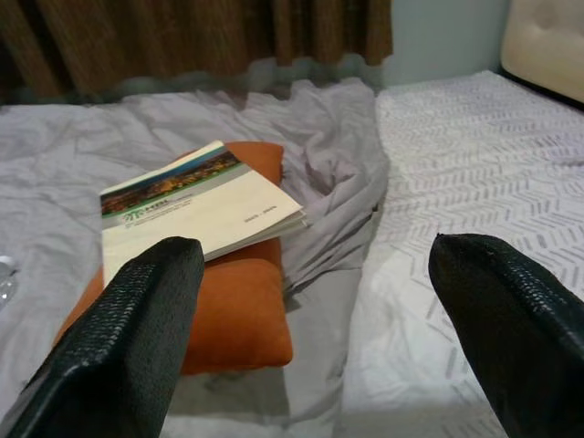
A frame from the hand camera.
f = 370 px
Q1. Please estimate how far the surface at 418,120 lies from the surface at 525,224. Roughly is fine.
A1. 431 mm

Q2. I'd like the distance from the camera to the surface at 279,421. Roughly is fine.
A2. 350 mm

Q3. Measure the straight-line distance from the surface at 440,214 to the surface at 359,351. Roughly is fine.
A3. 297 mm

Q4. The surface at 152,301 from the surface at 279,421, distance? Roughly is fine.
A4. 333 mm

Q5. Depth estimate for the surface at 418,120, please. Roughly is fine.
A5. 914 mm

